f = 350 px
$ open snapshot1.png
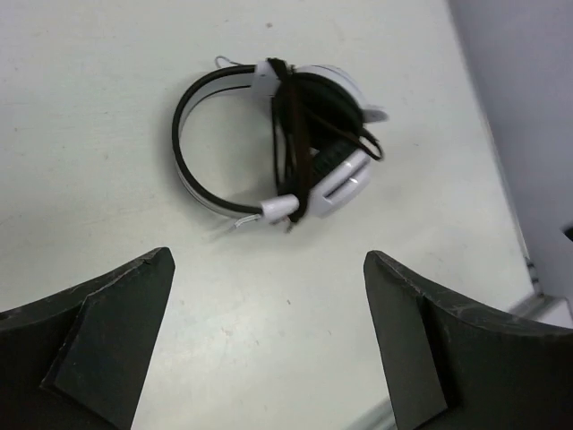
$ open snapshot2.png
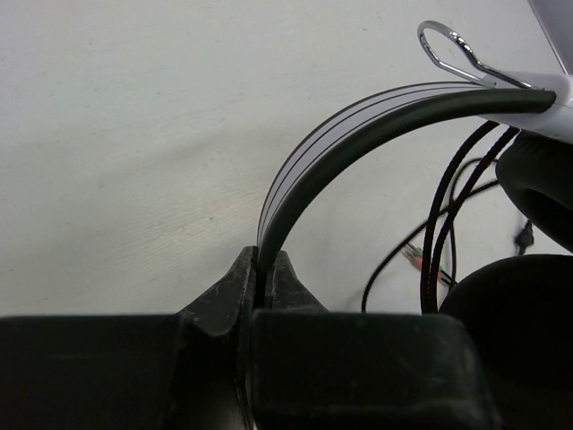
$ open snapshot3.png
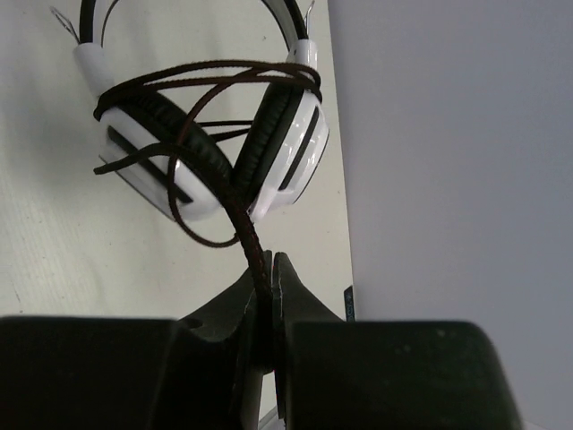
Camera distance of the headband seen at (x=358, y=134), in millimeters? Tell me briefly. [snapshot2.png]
About 104 millimetres from the camera.

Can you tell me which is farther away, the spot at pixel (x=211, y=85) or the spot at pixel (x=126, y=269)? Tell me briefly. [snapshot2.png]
Looks like the spot at pixel (x=211, y=85).

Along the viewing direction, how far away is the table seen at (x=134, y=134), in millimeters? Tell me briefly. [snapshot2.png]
Depth: 284 millimetres.

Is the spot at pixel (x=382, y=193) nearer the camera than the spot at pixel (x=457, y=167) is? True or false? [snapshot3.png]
False

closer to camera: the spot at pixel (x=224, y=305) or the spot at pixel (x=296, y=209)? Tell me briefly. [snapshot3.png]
The spot at pixel (x=224, y=305) is closer to the camera.

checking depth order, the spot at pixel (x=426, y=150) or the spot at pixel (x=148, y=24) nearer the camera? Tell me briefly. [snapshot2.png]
The spot at pixel (x=148, y=24) is nearer the lens.

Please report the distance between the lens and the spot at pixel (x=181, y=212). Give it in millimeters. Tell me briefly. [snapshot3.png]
About 218 millimetres.

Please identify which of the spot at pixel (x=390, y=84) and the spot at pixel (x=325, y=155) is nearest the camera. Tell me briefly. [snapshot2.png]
The spot at pixel (x=325, y=155), it seems.

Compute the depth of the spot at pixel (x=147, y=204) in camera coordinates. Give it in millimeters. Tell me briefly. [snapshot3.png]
I'd estimate 406 millimetres.

